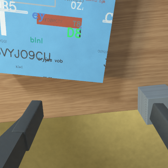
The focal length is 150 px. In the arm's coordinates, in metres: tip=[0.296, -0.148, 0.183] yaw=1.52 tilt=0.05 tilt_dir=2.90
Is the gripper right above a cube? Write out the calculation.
Cube: at (157, 97)
Where the gripper would land: (92, 75)
Offset right in the picture ≈ 0.093 m
Offset up in the picture ≈ -0.025 m
Picture right, in the arm's axes = (cos(yaw), sin(yaw)) = (cos(1.52), sin(1.52)) = (0.051, 0.999)
Picture up, in the arm's axes = (-sin(yaw), cos(yaw)) = (-0.999, 0.051)
Move = offset right × picture right + offset up × picture up = 0.093 × (0.051, 0.999) + (-0.025) × (-0.999, 0.051) = (0.030, 0.092) m
New position = tip + move = (0.296, -0.148) + (0.030, 0.092) = (0.326, -0.056) m
Distance to move = √(0.030² + 0.092²) = 0.097 m
Lined up (within 0.02 m)? 0.097 ≥ 0.02, so no
